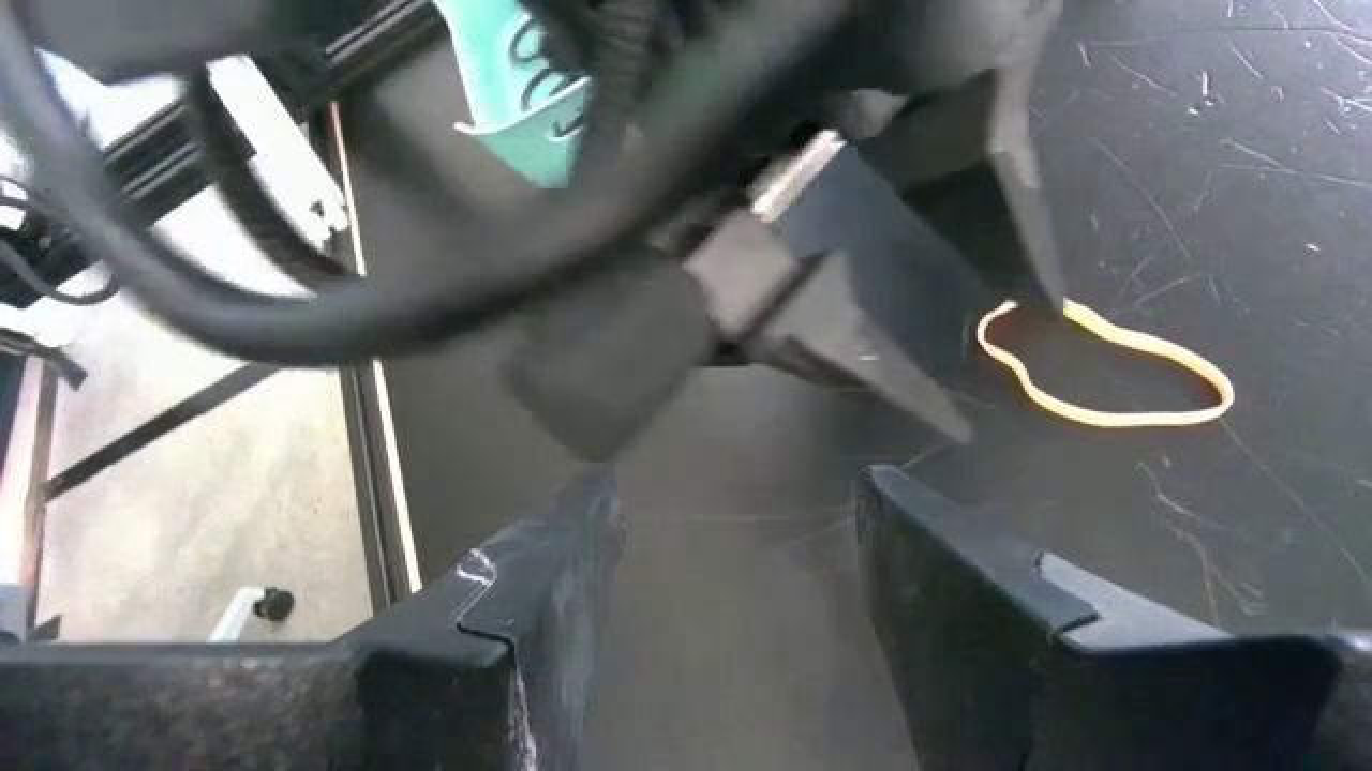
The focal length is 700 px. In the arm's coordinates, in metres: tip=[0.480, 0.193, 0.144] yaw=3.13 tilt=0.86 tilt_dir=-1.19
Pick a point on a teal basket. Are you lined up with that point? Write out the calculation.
Teal basket: at (541, 135)
Where the gripper would land if lowered straight down: (892, 601)
Offset right in the picture ≈ -0.120 m
Offset up in the picture ≈ 0.194 m
Picture right, in the arm's axes = (cos(yaw), sin(yaw)) = (cos(3.13), sin(3.13)) = (-1.000, 0.012)
Picture up, in the arm's axes = (-sin(yaw), cos(yaw)) = (-0.012, -1.000)
Move = offset right * picture right + offset up * picture up = -0.120 * (-1.000, 0.012) + 0.194 * (-0.012, -1.000) = (0.118, -0.195) m
New position = tip + move = (0.480, 0.193) + (0.118, -0.195) = (0.598, -0.002) m
Length of the move = sqrt(0.118^2 + (-0.195)^2) = 0.228 m
Lined up (within 0.02 m)? 0.228 >= 0.02, so no
